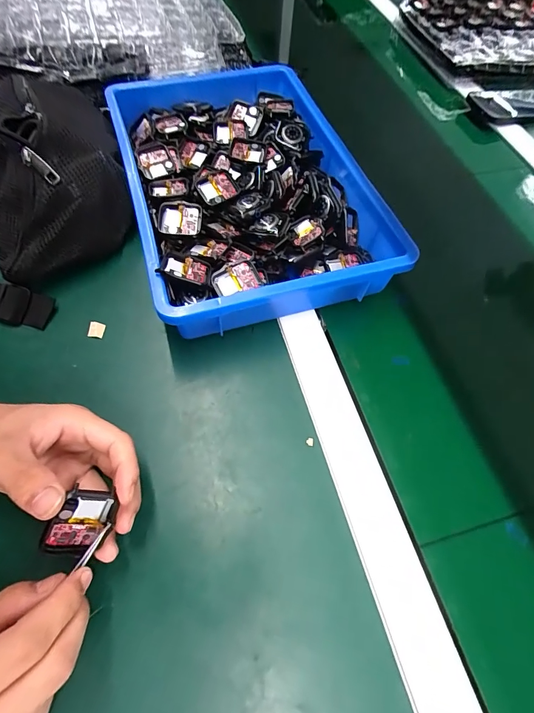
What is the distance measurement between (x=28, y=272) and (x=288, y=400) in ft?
0.931

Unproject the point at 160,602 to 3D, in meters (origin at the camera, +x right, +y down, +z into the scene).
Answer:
(-0.076, 0.176, 0.259)

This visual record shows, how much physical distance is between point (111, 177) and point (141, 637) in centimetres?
40.8

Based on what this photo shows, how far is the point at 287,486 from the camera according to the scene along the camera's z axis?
298 mm

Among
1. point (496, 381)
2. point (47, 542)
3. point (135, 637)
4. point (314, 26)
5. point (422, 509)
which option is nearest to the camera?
point (47, 542)

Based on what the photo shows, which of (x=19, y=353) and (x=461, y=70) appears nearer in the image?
(x=19, y=353)

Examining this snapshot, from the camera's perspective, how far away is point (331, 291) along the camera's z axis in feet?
1.160

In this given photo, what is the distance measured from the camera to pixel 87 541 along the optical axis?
23.4 centimetres

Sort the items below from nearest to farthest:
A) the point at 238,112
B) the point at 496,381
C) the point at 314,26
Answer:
1. the point at 238,112
2. the point at 314,26
3. the point at 496,381

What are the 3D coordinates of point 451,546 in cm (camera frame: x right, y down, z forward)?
(14.7, 15.1, 28.8)

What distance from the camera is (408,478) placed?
31.0cm

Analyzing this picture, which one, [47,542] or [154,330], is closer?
[47,542]

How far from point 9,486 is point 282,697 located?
0.712 ft

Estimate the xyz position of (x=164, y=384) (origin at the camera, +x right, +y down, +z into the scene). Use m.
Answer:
(-0.097, 0.027, 0.340)

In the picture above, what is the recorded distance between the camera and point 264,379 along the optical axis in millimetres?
347

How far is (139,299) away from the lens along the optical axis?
14.83 inches

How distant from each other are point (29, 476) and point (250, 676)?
193 millimetres

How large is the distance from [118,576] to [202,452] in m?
0.105

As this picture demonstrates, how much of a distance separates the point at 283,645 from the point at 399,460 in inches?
6.48

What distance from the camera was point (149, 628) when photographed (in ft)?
0.821

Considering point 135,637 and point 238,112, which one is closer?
point 135,637

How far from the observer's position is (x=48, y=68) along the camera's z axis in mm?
454

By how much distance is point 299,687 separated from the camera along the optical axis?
0.778ft
